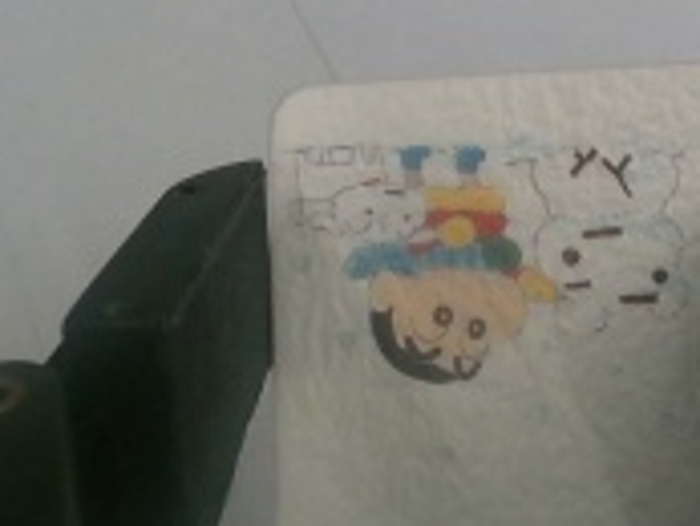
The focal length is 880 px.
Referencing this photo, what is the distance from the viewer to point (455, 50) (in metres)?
0.243

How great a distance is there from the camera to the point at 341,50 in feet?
0.793

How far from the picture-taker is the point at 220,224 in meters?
0.082

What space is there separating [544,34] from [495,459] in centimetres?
18.8

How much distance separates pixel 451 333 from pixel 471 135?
0.066 ft

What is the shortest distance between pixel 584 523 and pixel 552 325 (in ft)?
0.062

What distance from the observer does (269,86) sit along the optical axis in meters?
0.236

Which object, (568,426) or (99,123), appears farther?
(99,123)

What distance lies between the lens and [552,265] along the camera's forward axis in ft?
0.282

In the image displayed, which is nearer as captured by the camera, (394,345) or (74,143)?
(394,345)

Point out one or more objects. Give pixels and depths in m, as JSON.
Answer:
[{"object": "card", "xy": [523, 317], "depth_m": 0.086}]

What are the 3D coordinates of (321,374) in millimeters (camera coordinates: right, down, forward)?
(-3, 11, 89)

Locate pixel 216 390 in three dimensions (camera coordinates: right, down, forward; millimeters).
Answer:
(-11, 11, 78)

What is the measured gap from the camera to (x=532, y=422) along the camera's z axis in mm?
85

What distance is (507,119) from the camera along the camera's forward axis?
88 millimetres

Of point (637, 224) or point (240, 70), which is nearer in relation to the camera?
point (637, 224)

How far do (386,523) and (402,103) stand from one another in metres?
0.042

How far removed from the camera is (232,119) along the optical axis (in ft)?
0.756
